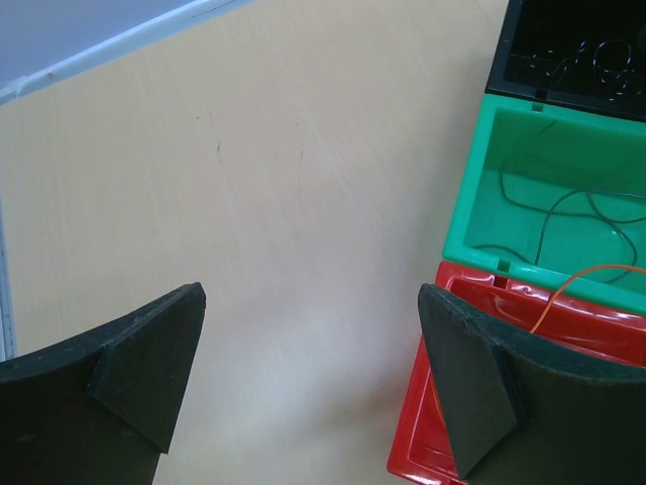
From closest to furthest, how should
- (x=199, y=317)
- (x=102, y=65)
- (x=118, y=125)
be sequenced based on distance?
(x=199, y=317), (x=118, y=125), (x=102, y=65)

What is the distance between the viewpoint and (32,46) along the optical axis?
1.370 feet

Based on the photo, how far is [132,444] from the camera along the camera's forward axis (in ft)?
0.317

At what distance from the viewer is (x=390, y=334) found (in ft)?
0.967

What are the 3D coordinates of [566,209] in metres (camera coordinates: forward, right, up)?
(0.306, 0.188, 0.030)

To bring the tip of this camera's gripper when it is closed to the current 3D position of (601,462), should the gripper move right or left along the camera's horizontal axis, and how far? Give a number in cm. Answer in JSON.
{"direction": "right", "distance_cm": 4.6}

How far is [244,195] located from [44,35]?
0.294 m

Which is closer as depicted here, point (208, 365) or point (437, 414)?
point (437, 414)

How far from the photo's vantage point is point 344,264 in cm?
31.5

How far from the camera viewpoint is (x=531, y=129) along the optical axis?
0.263 metres

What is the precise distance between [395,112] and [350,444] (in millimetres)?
273

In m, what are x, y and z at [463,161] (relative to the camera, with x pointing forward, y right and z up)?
(0.330, 0.116, 0.073)

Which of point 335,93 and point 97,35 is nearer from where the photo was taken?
point 335,93

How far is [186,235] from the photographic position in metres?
0.340

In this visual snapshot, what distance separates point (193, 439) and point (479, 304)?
22.5cm

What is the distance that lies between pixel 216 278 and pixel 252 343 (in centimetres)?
6.2

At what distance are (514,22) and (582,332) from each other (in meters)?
0.212

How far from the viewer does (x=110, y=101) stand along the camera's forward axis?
1.305 ft

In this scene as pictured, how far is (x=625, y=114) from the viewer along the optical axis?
9.52 inches

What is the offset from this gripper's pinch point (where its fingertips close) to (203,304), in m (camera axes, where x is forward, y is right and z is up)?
(0.005, -0.042, -0.006)

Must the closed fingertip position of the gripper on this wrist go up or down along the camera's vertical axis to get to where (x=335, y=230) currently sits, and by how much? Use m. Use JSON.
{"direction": "up", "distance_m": 0.030}

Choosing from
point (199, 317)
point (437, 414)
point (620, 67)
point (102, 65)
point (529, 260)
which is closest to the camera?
point (199, 317)

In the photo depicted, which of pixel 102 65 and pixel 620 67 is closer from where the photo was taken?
pixel 620 67

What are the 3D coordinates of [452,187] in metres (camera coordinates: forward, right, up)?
(0.324, 0.104, 0.050)

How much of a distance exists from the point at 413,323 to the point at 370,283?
0.044m

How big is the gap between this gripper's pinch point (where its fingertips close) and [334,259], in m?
0.168

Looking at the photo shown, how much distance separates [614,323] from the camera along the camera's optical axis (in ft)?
0.691
